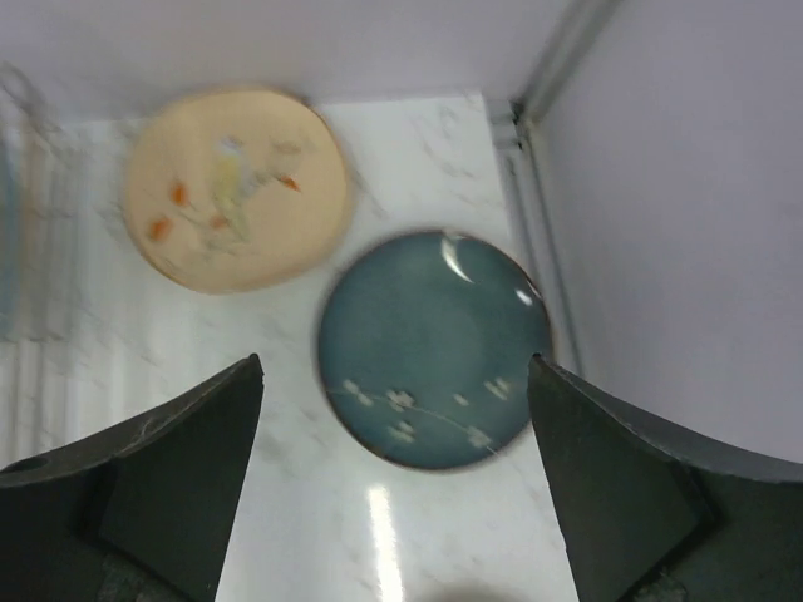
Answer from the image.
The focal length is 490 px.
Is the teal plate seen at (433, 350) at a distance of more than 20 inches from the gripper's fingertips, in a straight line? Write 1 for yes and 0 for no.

0

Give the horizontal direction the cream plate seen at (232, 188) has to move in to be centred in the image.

Right.

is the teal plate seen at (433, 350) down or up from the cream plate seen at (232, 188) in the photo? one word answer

Down.

